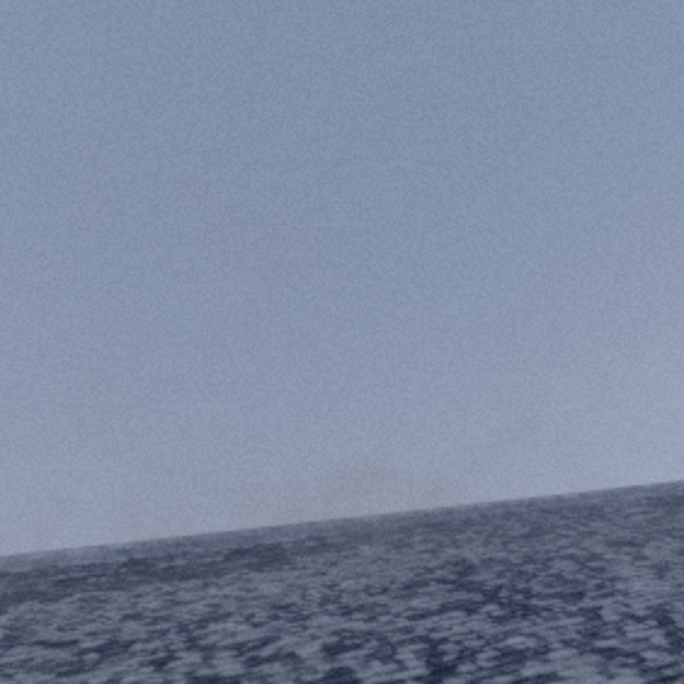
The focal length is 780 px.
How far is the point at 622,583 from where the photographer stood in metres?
8.82

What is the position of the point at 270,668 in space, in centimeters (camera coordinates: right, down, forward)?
(-66, 304, 683)

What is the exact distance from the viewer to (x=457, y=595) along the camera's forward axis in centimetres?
863

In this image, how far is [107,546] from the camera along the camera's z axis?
1049 centimetres

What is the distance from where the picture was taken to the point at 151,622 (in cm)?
819

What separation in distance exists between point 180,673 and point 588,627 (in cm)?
407

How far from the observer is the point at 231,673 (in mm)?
6762

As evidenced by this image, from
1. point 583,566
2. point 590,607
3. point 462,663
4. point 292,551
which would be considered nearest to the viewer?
point 462,663

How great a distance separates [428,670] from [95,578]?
5.04m

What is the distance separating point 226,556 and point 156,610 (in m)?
2.04

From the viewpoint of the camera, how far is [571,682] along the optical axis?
6206 mm

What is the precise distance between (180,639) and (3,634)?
1911 millimetres

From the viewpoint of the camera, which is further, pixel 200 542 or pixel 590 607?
pixel 200 542

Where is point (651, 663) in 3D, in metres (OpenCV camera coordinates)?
(2.85, 2.99, 6.55)

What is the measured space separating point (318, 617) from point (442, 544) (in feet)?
10.8

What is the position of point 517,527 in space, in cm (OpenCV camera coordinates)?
(279, 300, 1176)

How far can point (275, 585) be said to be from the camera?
366 inches

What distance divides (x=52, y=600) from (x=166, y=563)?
158cm

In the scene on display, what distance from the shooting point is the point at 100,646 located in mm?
7559

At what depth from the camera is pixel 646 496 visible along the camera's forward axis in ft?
45.0

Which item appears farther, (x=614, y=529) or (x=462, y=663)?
(x=614, y=529)

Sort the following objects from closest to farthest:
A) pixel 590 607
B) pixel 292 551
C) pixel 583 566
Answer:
pixel 590 607
pixel 583 566
pixel 292 551

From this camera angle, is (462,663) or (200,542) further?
(200,542)
